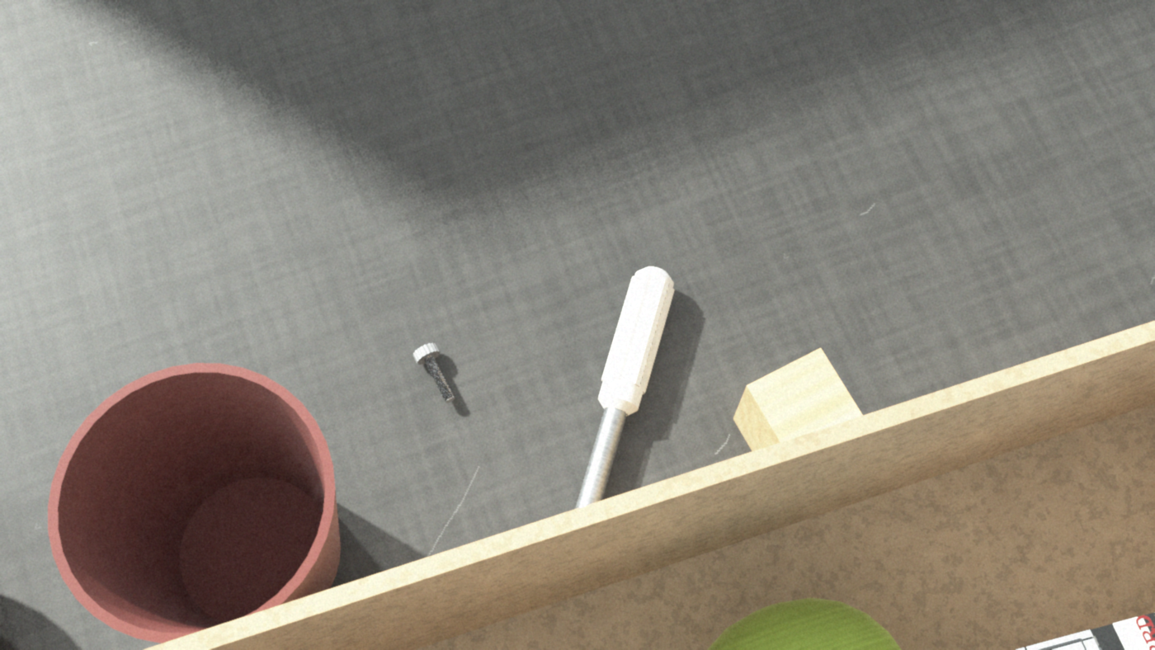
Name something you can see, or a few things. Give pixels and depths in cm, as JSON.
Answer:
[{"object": "cup", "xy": [194, 503], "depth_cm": 47.1}, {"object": "block", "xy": [794, 402], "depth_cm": 45.1}]

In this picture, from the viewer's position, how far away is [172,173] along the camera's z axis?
52.6cm

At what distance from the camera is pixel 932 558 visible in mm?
470

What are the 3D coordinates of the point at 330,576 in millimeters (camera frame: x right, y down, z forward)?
(-85, 86, 451)

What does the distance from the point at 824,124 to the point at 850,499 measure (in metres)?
0.160

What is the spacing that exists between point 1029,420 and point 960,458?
0.113 feet

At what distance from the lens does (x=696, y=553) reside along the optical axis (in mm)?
466

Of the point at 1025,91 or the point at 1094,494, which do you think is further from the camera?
the point at 1025,91

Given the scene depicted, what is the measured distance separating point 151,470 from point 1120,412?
0.345 m

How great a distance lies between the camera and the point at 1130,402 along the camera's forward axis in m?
0.468

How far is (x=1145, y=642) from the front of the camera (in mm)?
375

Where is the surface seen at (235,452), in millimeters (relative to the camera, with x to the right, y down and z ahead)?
(-119, 44, 458)

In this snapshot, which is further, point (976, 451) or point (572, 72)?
point (572, 72)

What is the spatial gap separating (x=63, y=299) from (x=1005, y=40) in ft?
1.295

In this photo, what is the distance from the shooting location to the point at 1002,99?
53.9 cm

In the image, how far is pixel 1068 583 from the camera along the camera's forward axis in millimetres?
467

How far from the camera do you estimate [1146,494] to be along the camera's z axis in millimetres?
479
